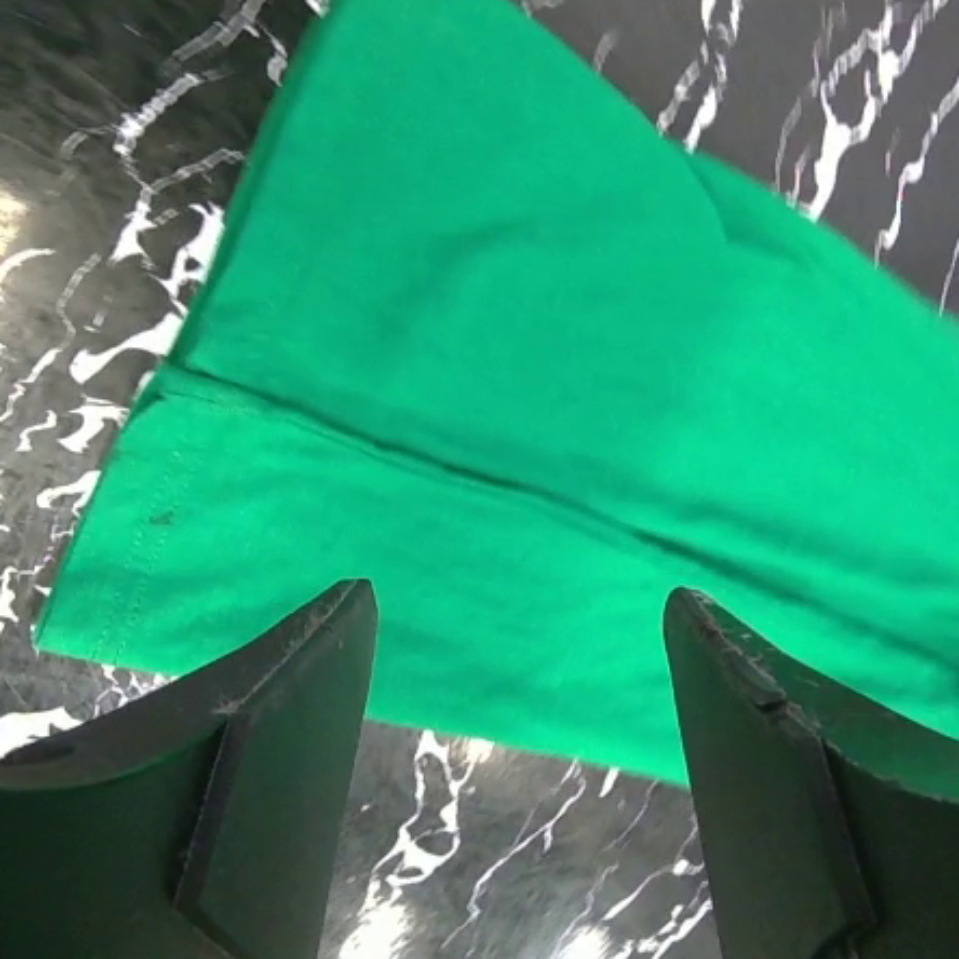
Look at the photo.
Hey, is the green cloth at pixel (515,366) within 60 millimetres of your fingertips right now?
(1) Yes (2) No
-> 2
